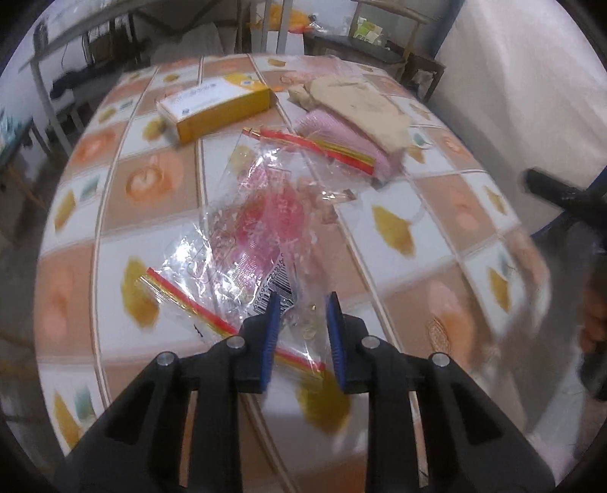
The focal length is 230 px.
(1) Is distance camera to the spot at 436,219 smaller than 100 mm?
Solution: nope
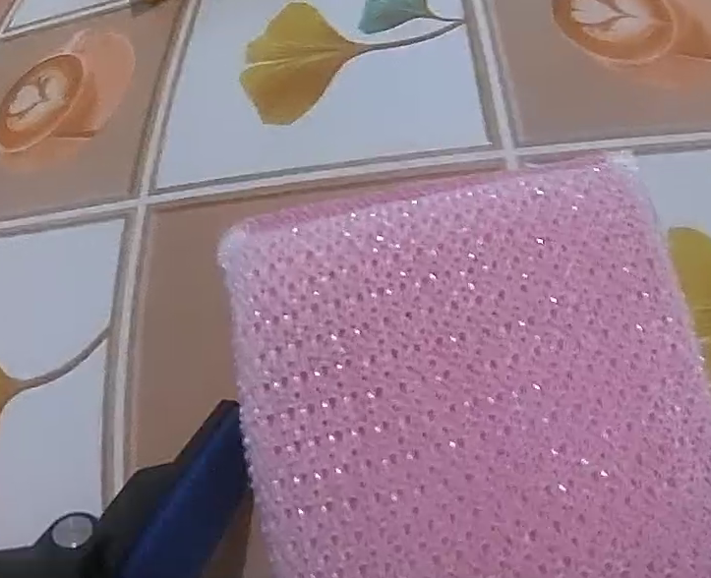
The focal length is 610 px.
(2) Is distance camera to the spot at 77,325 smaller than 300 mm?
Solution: yep
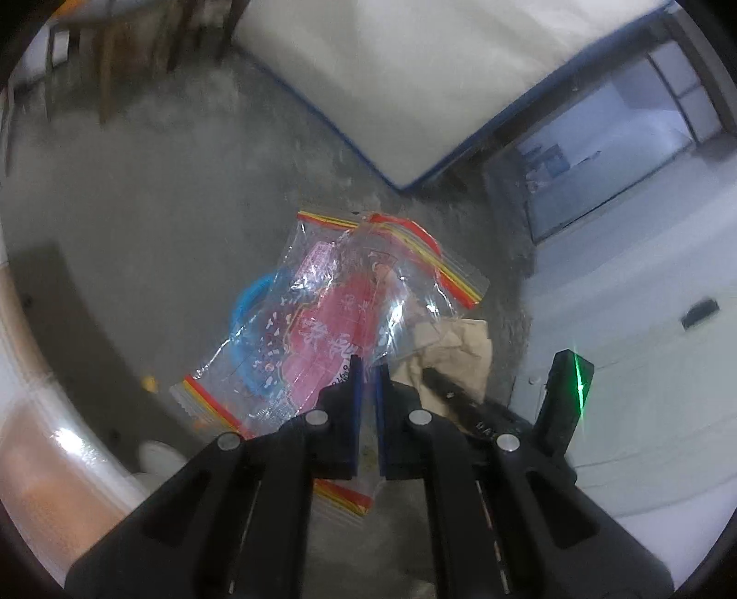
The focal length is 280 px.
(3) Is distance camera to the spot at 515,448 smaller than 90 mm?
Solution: yep
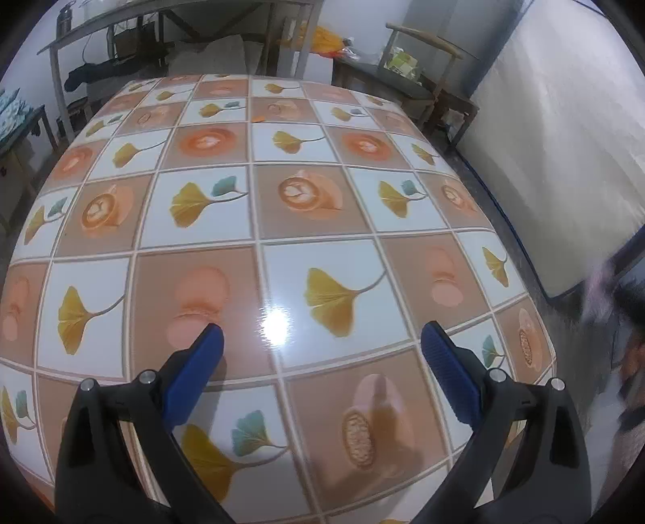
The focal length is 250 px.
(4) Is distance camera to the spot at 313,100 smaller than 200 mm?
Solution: nope
